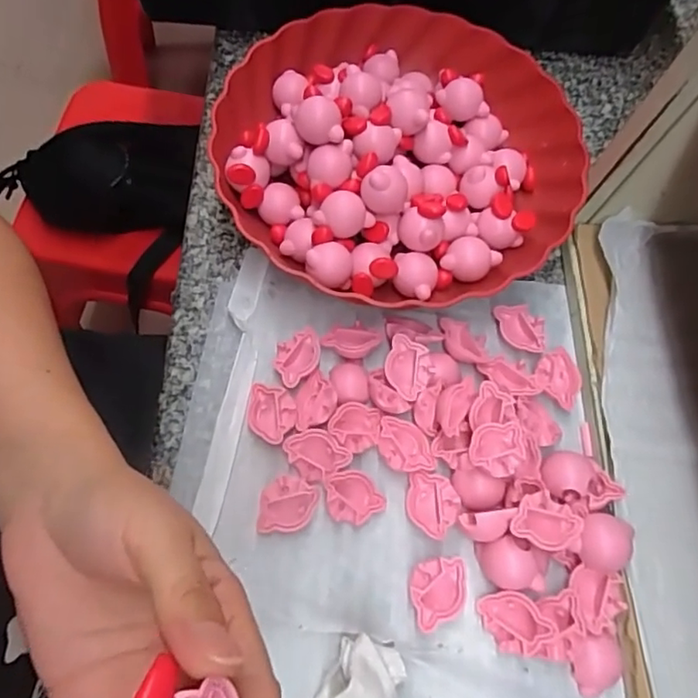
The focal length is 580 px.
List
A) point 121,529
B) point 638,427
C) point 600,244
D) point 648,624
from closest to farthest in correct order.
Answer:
point 121,529 < point 648,624 < point 638,427 < point 600,244

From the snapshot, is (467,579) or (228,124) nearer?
(467,579)

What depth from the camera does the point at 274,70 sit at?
0.397 metres

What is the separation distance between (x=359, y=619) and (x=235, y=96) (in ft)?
1.083

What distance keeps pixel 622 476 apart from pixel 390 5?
362 mm

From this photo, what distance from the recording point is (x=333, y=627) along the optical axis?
1.014 ft

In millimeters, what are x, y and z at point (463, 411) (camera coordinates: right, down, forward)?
(65, 33, 342)

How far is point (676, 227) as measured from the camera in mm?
383

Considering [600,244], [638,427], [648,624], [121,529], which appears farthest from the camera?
[600,244]

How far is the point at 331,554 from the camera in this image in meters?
0.327

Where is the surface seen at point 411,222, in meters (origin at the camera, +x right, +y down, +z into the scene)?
(0.038, -0.082, 0.357)

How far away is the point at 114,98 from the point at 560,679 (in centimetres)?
82.0

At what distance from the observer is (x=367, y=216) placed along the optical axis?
355 millimetres

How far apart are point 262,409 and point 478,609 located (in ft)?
0.512

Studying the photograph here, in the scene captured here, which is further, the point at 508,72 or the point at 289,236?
the point at 508,72

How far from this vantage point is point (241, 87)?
0.385 m

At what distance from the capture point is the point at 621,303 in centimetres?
37.0

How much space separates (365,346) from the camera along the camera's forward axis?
35.1 centimetres

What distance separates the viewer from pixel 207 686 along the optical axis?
5.85 inches

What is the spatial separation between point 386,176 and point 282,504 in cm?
19.6

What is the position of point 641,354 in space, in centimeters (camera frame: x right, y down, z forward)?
(17.7, 0.1, 36.4)

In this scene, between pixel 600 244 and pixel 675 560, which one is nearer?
pixel 675 560

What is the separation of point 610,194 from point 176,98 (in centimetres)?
63.5
